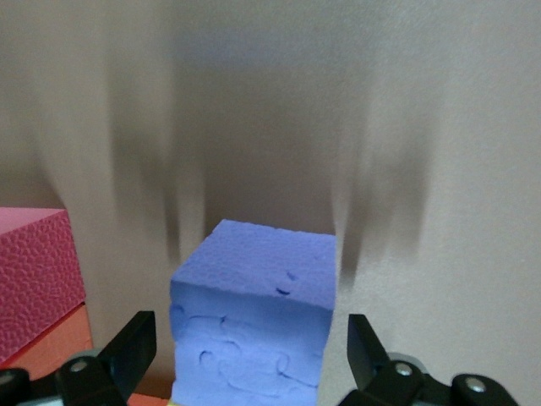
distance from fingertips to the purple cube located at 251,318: 6cm
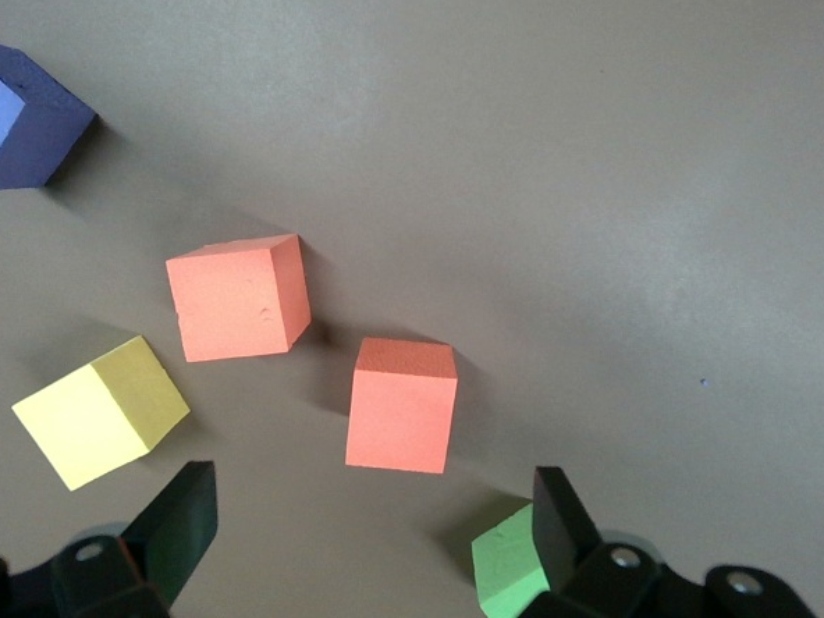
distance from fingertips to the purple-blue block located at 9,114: 28cm
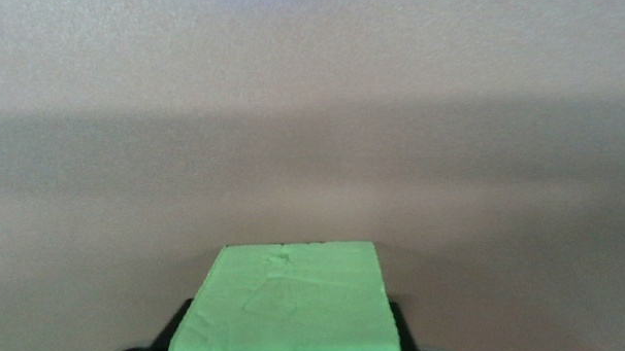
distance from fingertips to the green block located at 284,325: 6cm
